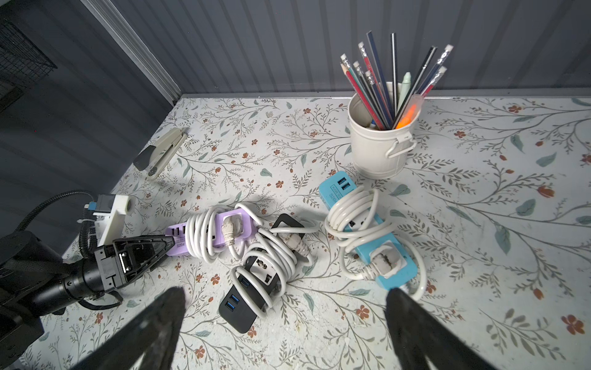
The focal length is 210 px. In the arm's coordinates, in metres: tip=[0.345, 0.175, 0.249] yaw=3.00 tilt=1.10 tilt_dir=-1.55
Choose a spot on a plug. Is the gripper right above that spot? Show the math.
Plug: at (388, 262)
Going straight down, the gripper lands at: (338, 326)
Error right in the image ≈ 0.071 m
Error up in the image ≈ 0.054 m
Image right, in the arm's axes = (cos(yaw), sin(yaw)) = (cos(3.00), sin(3.00)) = (-0.990, 0.141)
Image up, in the arm's axes = (-sin(yaw), cos(yaw)) = (-0.141, -0.990)
Move = error right · image right + error up · image up = 0.071 · (-0.990, 0.141) + 0.054 · (-0.141, -0.990) = (-0.078, -0.043) m
New position = tip + move = (0.345, 0.175) + (-0.078, -0.043) = (0.267, 0.132) m
Length of the move = √((-0.078)² + (-0.043)²) = 0.089 m
Lined up (within 0.02 m)? 0.089 ≥ 0.02, so no
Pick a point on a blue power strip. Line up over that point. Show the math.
Blue power strip: at (337, 185)
Going straight down, the gripper lands at: (338, 326)
Error right in the image ≈ 0.027 m
Error up in the image ≈ 0.159 m
Image right, in the arm's axes = (cos(yaw), sin(yaw)) = (cos(3.00), sin(3.00)) = (-0.990, 0.141)
Image up, in the arm's axes = (-sin(yaw), cos(yaw)) = (-0.141, -0.990)
Move = error right · image right + error up · image up = 0.027 · (-0.990, 0.141) + 0.159 · (-0.141, -0.990) = (-0.049, -0.154) m
New position = tip + move = (0.345, 0.175) + (-0.049, -0.154) = (0.296, 0.021) m
Length of the move = √((-0.049)² + (-0.154)²) = 0.162 m
Lined up before moving (within 0.02 m)? 0.162 ≥ 0.02, so no
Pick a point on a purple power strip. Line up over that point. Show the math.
Purple power strip: at (175, 230)
Going straight down, the gripper lands at: (338, 326)
Error right in the image ≈ -0.263 m
Error up in the image ≈ 0.132 m
Image right, in the arm's axes = (cos(yaw), sin(yaw)) = (cos(3.00), sin(3.00)) = (-0.990, 0.141)
Image up, in the arm's axes = (-sin(yaw), cos(yaw)) = (-0.141, -0.990)
Move = error right · image right + error up · image up = -0.263 · (-0.990, 0.141) + 0.132 · (-0.141, -0.990) = (0.242, -0.168) m
New position = tip + move = (0.345, 0.175) + (0.242, -0.168) = (0.587, 0.007) m
Length of the move = √(0.242² + (-0.168)²) = 0.295 m
Lined up before moving (within 0.02 m)? 0.295 ≥ 0.02, so no
